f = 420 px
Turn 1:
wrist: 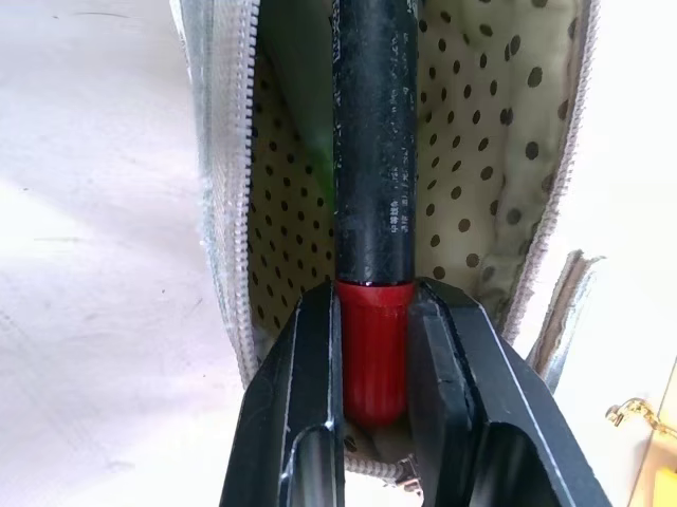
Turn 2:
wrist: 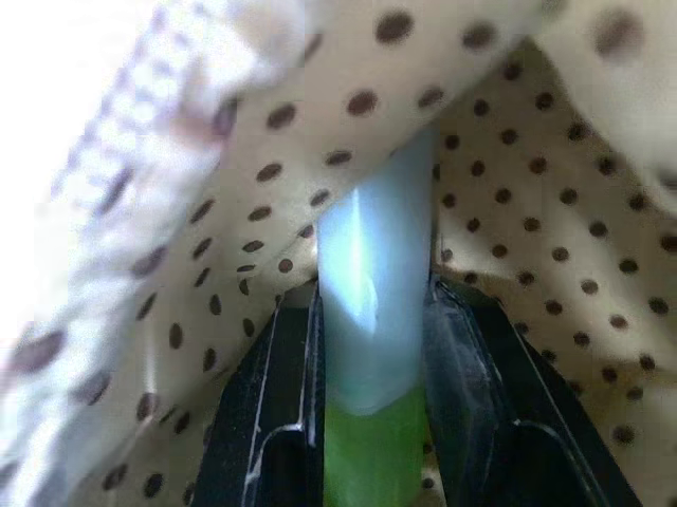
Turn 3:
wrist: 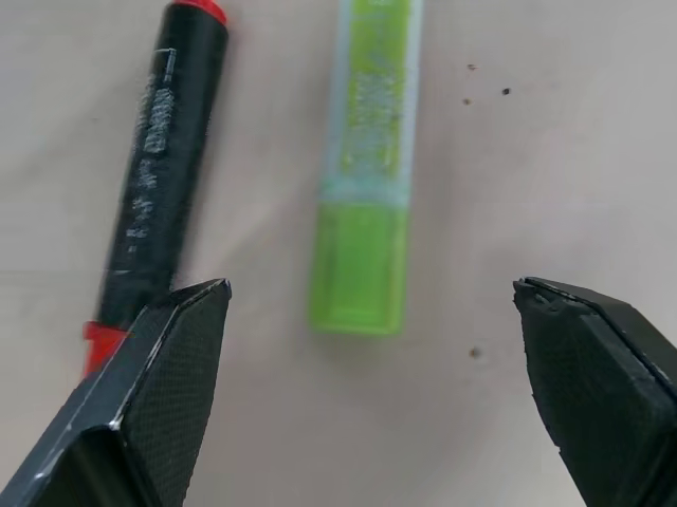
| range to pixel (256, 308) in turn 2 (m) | 0.091 |
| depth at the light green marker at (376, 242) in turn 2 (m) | 0.081 |
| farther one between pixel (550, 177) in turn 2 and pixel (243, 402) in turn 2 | pixel (550, 177) in turn 2 |
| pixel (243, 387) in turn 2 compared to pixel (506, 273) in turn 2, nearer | pixel (243, 387) in turn 2 |
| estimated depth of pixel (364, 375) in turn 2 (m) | 0.088 |
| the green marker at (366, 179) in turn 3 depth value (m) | 0.114 |
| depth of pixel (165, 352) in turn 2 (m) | 0.071 |
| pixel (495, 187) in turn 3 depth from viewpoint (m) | 0.120 |
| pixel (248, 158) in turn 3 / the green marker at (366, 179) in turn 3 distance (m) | 0.036 |
